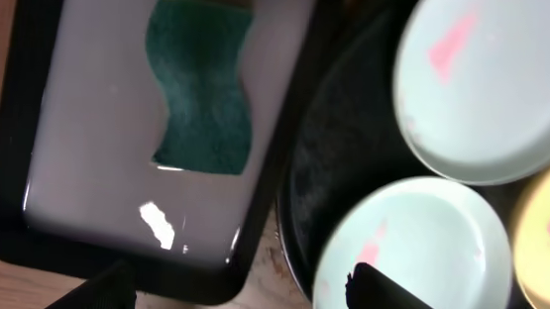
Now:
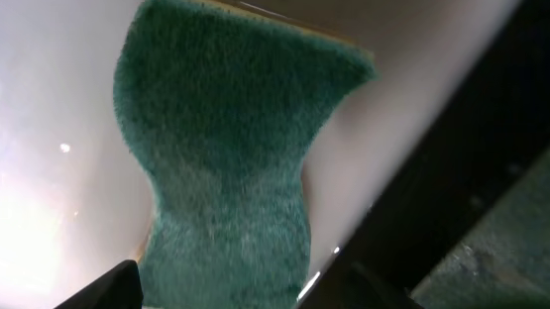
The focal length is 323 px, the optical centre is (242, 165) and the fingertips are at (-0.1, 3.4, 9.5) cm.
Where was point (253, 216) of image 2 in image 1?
[216, 96]
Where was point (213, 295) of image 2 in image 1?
[203, 149]
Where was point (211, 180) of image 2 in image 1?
[194, 77]
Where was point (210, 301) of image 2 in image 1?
[202, 154]
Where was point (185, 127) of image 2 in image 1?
[178, 51]
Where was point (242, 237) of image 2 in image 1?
[213, 108]
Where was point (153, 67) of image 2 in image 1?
[161, 28]
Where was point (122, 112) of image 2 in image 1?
[149, 49]
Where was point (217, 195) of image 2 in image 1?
[197, 85]
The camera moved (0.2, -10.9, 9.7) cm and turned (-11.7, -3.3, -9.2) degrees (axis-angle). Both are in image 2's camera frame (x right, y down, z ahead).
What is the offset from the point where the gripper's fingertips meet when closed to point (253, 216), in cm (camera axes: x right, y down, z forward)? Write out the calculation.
In image 1: (216, 96)
Lens distortion: small
With the camera's turn undone = (216, 96) rotated by (11.7, 3.3, 9.2) degrees = (251, 21)
Parallax in y = 21 - 216 = -195 px
Pixels from centre = 21 - 165 = -144 px
Depth = (focal length × move down - pixels from centre × move ahead) / parallax = (323 × (-10.9) - (-144) × 9.7) / (-195) = (-3520.7 - (-1396.8)) / (-195) = -2123.9 / (-195) = 10.9 cm
Right of the camera = (x - centre x) × depth / focal length = (253 - 242) × 10.9 / 323 = 0.4 cm
Down from the camera = (y - centre y) × depth / focal length = (216 - 165) × 10.9 / 323 = 1.7 cm
From the fingertips = (right, down, depth) - fingertips = (0.4, 1.7, 10.9) - (-0.1, 3.4, 9.5) = (0.5, -1.7, 1.4) cm
Between the fingers? no
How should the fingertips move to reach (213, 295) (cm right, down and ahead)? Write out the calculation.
In image 1: (203, 149)
Lens distortion: small
With the camera's turn undone = (203, 149) rotated by (11.7, 3.3, 9.2) degrees = (229, 77)
Parallax in y = 77 - 295 = -218 px
Pixels from centre = 77 - 165 = -88 px
Depth = (focal length × move down - pixels from centre × move ahead) / parallax = (323 × (-10.9) - (-88) × 9.7) / (-218) = (-3520.7 - (-853.6)) / (-218) = -2667.1 / (-218) = 12.2 cm
Right of the camera = (x - centre x) × depth / focal length = (213 - 242) × 12.2 / 323 = -1.1 cm
Down from the camera = (y - centre y) × depth / focal length = (295 - 165) × 12.2 / 323 = 4.9 cm
From the fingertips = (right, down, depth) - fingertips = (-1.1, 4.9, 12.2) - (-0.1, 3.4, 9.5) = (-1.0, 1.5, 2.7) cm
Between the fingers? no
